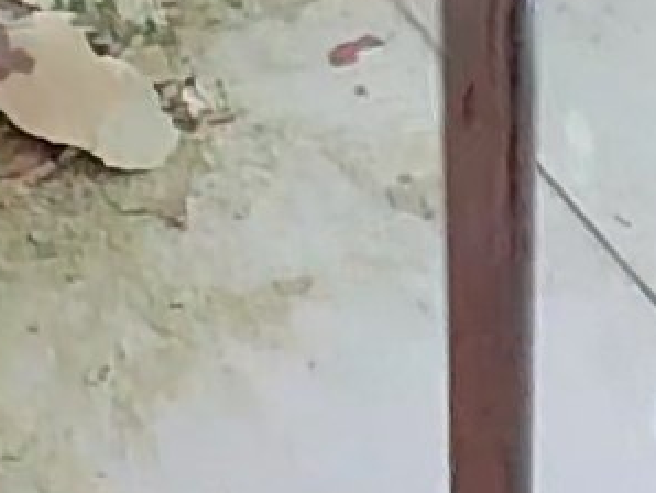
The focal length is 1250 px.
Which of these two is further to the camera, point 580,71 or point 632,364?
point 580,71

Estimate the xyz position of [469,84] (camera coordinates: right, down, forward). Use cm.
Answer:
(2.7, -3.1, 24.7)

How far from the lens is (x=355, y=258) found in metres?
0.76

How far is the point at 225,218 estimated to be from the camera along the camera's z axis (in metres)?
0.78

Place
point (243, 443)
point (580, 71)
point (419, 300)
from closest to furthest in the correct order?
point (243, 443)
point (419, 300)
point (580, 71)

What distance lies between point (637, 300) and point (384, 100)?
9.08 inches

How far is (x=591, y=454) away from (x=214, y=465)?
0.737 feet

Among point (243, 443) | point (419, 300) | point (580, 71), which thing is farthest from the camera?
point (580, 71)

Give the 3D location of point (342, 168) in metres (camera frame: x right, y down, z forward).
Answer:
(0.009, -0.049, 0.810)

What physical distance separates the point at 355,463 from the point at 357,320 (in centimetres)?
9.7

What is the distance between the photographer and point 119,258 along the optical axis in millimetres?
762

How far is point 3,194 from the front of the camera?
79.2 cm

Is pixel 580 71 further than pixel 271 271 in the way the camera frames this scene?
Yes

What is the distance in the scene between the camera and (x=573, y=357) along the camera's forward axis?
72.1 cm

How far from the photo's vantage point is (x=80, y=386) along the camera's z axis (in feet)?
2.29

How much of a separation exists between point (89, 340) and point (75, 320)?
0.060 feet

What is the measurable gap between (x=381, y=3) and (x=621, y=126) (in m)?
0.20

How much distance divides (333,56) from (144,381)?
0.994 ft

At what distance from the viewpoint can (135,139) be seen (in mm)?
812

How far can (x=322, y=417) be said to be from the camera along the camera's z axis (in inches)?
26.30

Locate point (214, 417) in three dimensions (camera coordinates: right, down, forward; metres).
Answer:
(-0.062, 0.093, 0.675)

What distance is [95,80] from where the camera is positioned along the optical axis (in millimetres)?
830
